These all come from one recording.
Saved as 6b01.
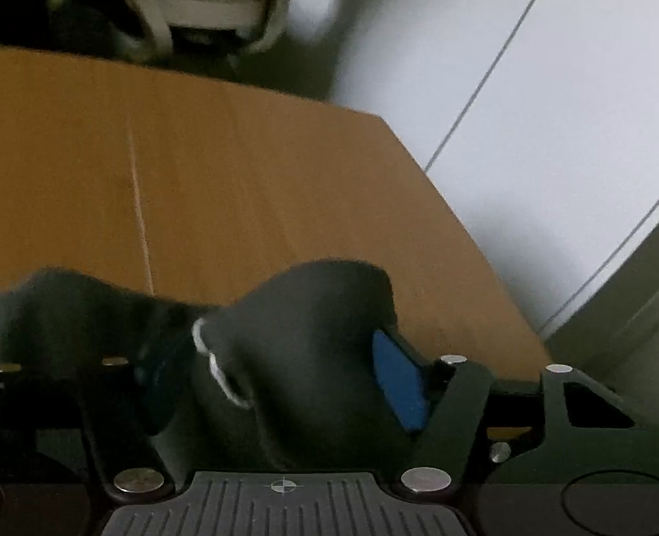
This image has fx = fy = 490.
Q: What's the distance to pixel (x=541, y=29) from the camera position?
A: 0.677 meters or so.
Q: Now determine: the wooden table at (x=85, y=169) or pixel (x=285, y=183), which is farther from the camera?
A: It's pixel (x=285, y=183).
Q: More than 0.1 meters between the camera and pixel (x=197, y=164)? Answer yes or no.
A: Yes
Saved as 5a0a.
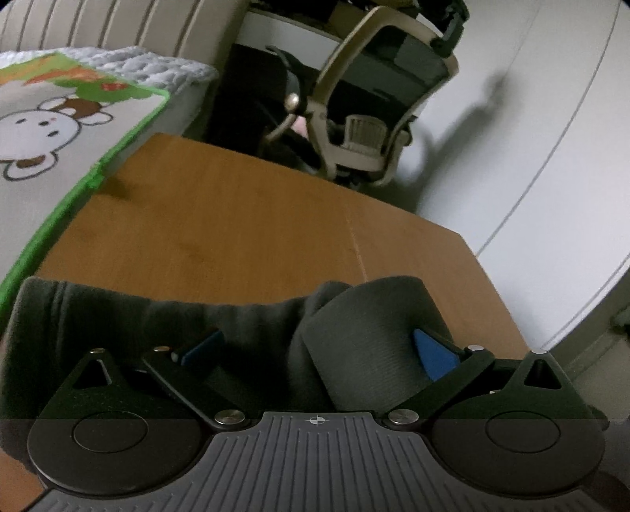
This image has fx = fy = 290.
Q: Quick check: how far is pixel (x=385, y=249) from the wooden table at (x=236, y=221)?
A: About 0.175 meters.
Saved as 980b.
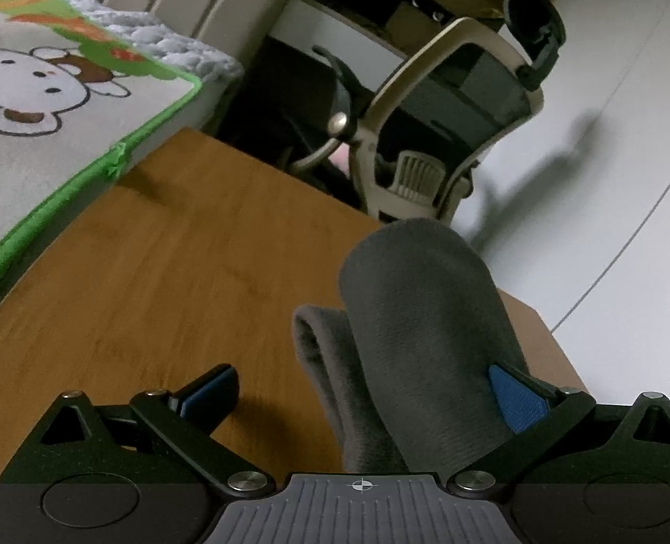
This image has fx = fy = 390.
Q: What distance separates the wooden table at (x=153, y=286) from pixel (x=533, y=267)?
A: Around 1.046 meters.
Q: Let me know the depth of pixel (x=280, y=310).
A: Maybe 0.221 meters.
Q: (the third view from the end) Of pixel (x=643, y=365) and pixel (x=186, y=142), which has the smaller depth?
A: Pixel (x=186, y=142) is nearer the lens.
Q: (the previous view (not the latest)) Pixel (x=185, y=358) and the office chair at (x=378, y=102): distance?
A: Somewhere around 0.973 meters.
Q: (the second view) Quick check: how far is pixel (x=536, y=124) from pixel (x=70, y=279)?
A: My estimate is 1.090 meters.
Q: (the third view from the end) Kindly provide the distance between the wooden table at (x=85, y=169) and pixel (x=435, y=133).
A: They're about 0.757 meters apart.
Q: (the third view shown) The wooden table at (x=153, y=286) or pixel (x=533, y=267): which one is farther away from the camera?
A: Pixel (x=533, y=267) is the more distant one.
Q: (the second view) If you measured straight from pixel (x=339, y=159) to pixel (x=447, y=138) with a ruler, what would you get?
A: Looks like 0.562 meters.
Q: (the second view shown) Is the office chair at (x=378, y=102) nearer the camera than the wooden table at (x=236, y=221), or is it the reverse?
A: It looks like the wooden table is nearer.
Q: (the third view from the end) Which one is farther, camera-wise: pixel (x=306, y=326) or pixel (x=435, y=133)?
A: Pixel (x=435, y=133) is further away.
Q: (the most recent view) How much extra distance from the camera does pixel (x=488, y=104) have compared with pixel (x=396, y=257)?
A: Estimated 0.694 meters.
